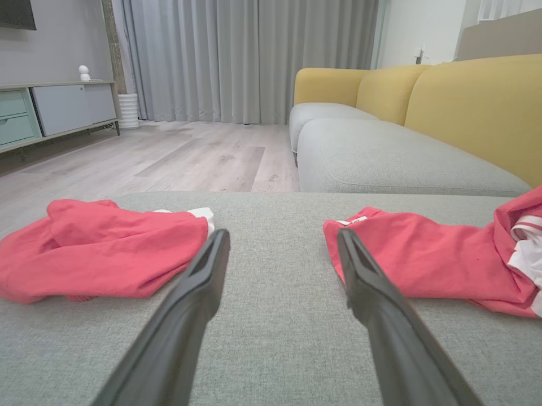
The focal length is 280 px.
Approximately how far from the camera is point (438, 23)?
73.22 inches

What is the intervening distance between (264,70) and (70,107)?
221.8 cm

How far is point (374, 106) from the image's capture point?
215.4 centimetres

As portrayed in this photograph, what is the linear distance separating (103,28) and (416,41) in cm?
308.4

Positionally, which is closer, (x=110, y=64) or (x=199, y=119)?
(x=110, y=64)

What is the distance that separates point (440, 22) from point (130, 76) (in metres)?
3.385

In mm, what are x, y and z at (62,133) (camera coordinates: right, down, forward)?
(-1533, -515, 2068)

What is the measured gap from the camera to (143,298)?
237 mm

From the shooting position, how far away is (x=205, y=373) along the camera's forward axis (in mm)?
178

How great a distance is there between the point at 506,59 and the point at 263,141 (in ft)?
6.546

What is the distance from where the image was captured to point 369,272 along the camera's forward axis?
79 millimetres

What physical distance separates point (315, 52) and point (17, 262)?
149.09 inches

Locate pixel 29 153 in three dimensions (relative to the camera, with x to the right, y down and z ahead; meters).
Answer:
(-1.848, -0.378, 2.126)

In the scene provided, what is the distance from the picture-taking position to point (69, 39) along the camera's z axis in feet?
8.255

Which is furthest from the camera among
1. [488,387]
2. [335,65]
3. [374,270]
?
[335,65]

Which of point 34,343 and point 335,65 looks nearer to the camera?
point 34,343

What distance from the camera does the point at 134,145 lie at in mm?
2437

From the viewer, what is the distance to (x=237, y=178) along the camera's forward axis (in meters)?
1.684

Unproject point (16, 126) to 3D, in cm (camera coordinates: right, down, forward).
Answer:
(-156.5, -47.6, 170.8)

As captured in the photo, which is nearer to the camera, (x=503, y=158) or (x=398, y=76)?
(x=503, y=158)

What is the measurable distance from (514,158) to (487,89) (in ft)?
1.012

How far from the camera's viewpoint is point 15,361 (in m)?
0.188

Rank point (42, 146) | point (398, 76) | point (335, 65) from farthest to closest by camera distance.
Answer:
point (335, 65)
point (42, 146)
point (398, 76)
